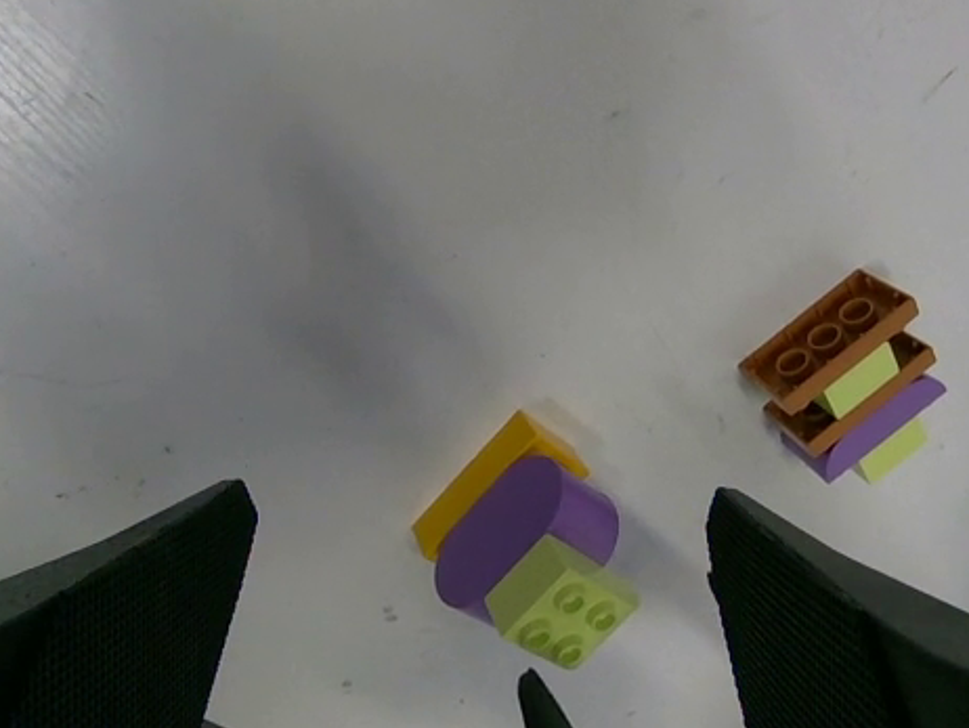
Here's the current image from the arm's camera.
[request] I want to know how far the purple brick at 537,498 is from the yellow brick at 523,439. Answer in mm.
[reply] 32 millimeters
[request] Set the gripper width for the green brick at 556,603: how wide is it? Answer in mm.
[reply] 39 millimeters
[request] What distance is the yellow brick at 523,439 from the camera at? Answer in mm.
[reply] 306 millimeters
